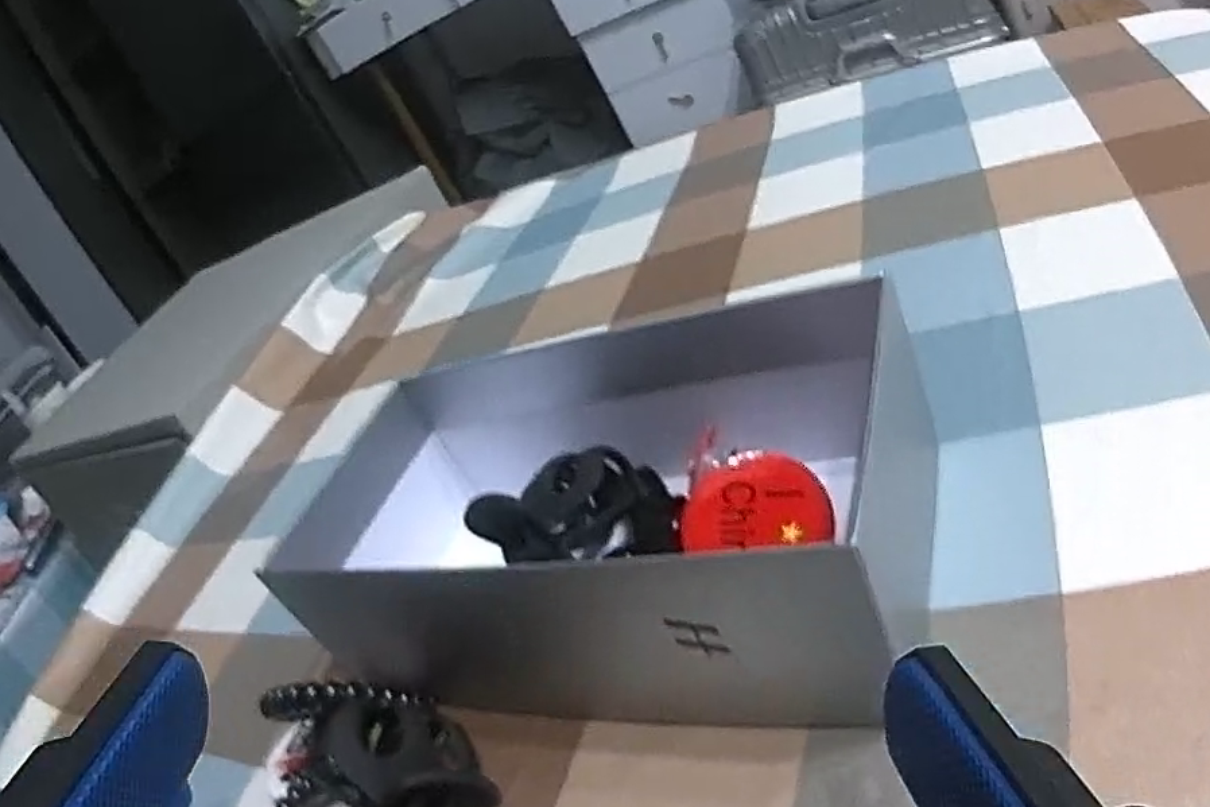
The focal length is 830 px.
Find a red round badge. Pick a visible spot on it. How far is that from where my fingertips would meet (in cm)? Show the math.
Where the fingertips would meet: at (557, 641), depth ~ 12.9 cm
Red round badge: at (761, 518), depth ~ 21.6 cm
Forward = object depth - fingertip depth = 21.6 - 12.9 = 8.7 cm
Right of the fingertips ~ 5.5 cm
Down from the fingertips ~ -0.8 cm
Distance = sqrt(forward**2 + right**2 + down**2) = sqrt(8.7**2 + 5.5**2 + (-0.8)**2) = 10.3 cm
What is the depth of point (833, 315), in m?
0.22
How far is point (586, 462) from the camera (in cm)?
25.3
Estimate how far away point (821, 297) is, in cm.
21.5
